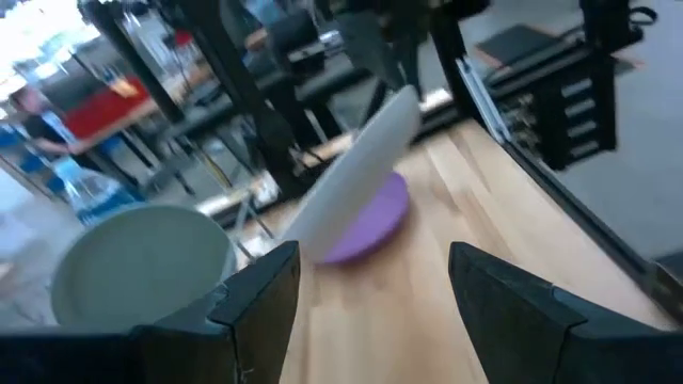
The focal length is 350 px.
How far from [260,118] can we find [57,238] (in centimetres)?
456.4

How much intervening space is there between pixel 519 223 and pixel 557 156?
12.95 inches

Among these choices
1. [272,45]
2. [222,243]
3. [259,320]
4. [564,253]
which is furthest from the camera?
[222,243]

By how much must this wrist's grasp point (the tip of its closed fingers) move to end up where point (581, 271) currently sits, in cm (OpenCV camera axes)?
(20.9, 5.1, 20.7)

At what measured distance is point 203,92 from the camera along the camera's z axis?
1192mm

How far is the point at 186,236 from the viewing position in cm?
39.9

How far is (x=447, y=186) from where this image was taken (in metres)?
0.496

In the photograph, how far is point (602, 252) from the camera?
32.1cm

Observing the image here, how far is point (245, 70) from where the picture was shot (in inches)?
22.06

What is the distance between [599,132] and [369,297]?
0.515 meters

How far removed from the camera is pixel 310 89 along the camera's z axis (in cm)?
99.3

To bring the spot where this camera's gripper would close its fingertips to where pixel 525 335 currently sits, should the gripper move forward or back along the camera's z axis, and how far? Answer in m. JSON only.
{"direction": "back", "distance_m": 0.041}

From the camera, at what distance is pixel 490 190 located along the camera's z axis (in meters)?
0.451

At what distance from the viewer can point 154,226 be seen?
379 mm

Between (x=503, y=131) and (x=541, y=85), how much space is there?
14.1 cm

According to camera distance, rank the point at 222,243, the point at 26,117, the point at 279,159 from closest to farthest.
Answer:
the point at 222,243, the point at 279,159, the point at 26,117

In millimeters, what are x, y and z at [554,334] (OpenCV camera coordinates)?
(37, 25, 61)

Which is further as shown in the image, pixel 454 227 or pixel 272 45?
pixel 454 227

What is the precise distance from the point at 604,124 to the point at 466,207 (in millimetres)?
356

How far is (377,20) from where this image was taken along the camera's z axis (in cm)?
26.7

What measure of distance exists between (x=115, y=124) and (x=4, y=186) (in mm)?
2913

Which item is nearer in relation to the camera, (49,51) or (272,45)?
(272,45)

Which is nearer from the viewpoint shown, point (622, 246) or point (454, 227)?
point (622, 246)

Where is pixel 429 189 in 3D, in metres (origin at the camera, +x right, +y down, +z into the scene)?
(0.125, -0.009, 0.508)

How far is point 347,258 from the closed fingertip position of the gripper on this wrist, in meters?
0.358

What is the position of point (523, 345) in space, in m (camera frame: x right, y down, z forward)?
(0.036, 0.031, 0.070)

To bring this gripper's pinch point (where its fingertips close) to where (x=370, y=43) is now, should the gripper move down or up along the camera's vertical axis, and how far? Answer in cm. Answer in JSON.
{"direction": "up", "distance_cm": 13.8}
